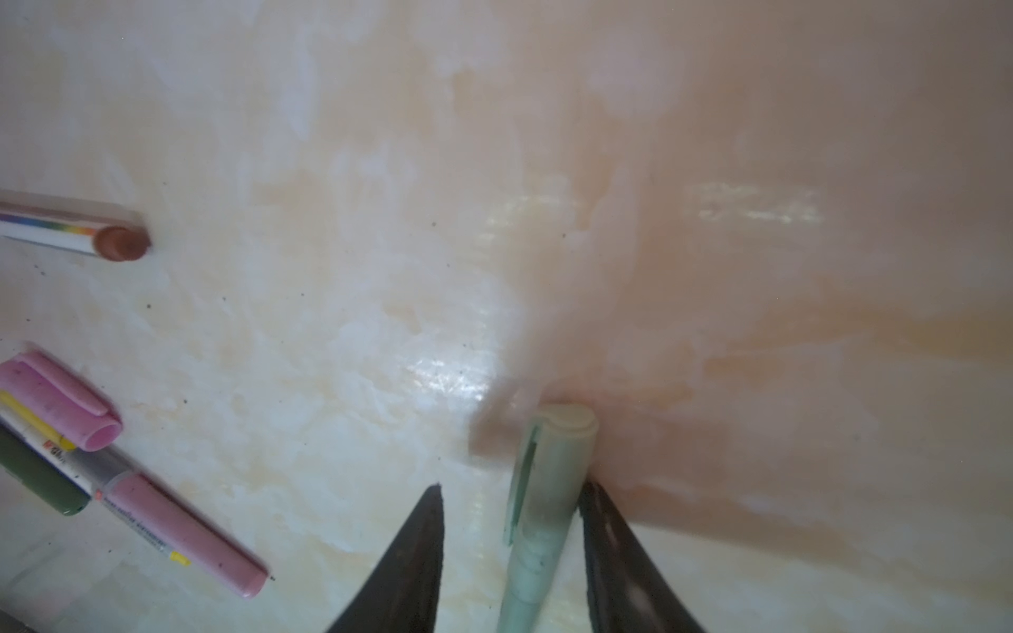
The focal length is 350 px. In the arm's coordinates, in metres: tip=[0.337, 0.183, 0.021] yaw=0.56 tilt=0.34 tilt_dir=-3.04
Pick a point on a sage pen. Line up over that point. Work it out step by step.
Sage pen: pixel (528, 583)
Spot straight below the gripper: (514, 484)
Gap right in the image ~ 0.005 m
Gap up in the image ~ -0.027 m
Image right, in the arm's axes = (cos(yaw), sin(yaw)) = (cos(0.56), sin(0.56)) = (0.847, 0.531)
Image up, in the arm's axes = (-sin(yaw), cos(yaw)) = (-0.531, 0.847)
Move = gap right * image right + gap up * image up = 0.005 * (0.847, 0.531) + (-0.027) * (-0.531, 0.847) = (0.019, -0.020) m
Target = tip + move = (0.337, 0.183) + (0.019, -0.020) = (0.356, 0.163) m
Length of the move = sqrt(0.019**2 + (-0.020)**2) = 0.028 m
Lined up before the move (within 0.02 m)? 0.028 >= 0.02, so no
